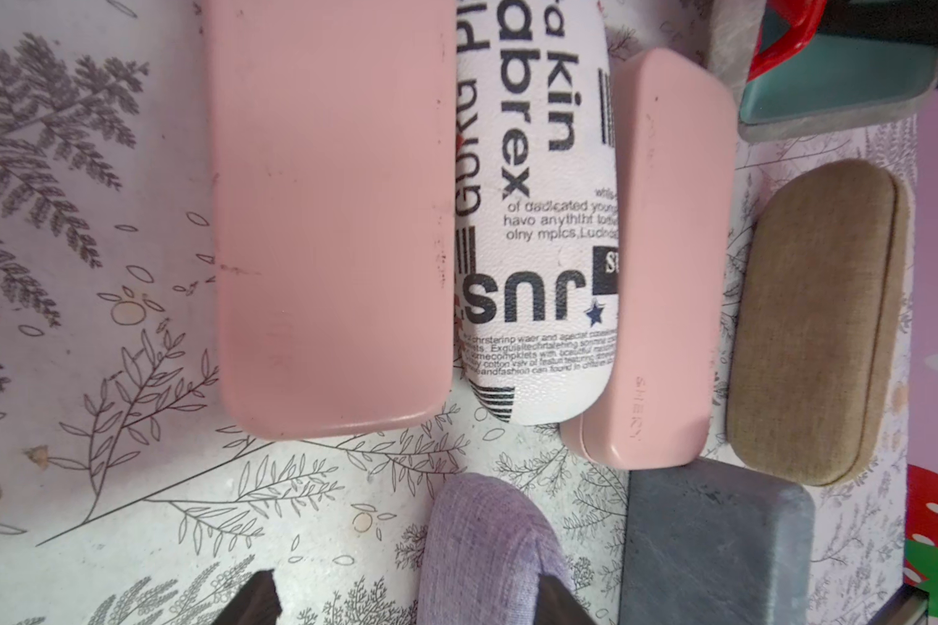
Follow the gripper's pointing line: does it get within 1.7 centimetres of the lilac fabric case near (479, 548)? no
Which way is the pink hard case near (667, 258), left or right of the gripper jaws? I'm going with right.
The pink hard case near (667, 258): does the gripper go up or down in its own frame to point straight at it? For pointing at the pink hard case near (667, 258), the required vertical shift in the tool frame is up.
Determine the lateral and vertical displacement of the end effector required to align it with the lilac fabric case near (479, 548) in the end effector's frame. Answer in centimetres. Move the gripper 1.9 centimetres to the right and 2.0 centimetres down.
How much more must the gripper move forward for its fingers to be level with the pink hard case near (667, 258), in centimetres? 10.8 centimetres.
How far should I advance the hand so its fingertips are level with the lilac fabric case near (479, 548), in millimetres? Still 26 millimetres.
